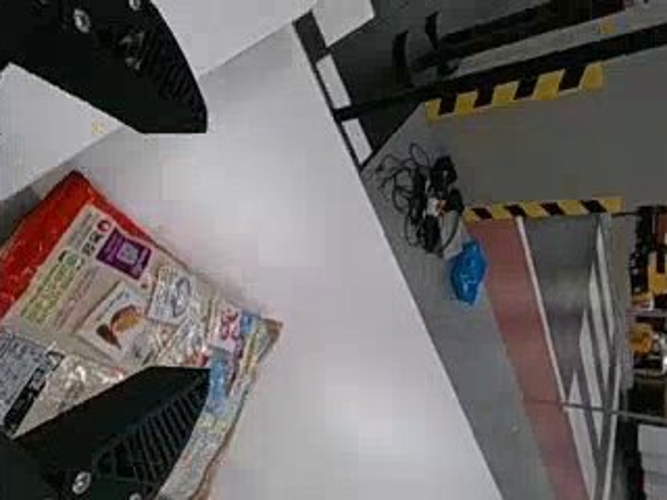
Query: which one is more distant the spot at pixel (394,321) or the spot at pixel (365,32)
Result: spot at pixel (365,32)
Query: The spot at pixel (392,198) — depth? Use centimetres.
Result: 194
Query: How much more remote from the camera is the spot at pixel (467,126) than the spot at pixel (117,176)? Use centimetres.
Result: 183
Query: 400 cm — is the spot at pixel (645,248) closer than that to the camera? Return a boolean.
Result: false
Query: Give me the range from the camera to the spot at pixel (192,257). Use centimetres.
Result: 38
